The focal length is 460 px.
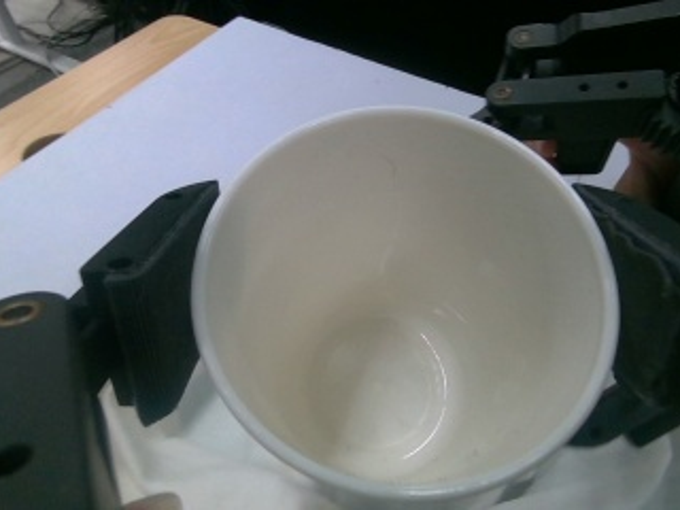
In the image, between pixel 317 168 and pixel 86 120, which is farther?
pixel 86 120

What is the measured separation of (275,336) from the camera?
0.111m

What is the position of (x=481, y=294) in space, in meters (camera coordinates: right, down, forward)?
(0.035, 0.010, 0.112)

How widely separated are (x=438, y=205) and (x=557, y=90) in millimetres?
62

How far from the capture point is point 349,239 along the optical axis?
11.6 centimetres

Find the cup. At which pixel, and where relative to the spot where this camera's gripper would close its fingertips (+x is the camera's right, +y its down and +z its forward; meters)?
[400, 309], offset (0.008, 0.020, 0.024)

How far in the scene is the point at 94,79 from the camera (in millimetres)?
468

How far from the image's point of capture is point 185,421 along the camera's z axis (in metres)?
0.235

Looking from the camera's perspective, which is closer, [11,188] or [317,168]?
[317,168]

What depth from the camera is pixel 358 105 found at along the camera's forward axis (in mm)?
429

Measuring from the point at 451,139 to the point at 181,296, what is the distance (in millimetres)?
64

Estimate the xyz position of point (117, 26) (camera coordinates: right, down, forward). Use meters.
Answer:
(-0.791, -0.816, 1.674)

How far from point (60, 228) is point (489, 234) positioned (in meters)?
0.316

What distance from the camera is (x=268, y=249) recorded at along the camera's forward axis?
0.104 m

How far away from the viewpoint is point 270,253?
4.13 inches

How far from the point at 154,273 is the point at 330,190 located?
0.148 feet

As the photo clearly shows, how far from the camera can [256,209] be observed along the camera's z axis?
0.097 meters

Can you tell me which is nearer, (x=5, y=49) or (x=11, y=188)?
(x=11, y=188)
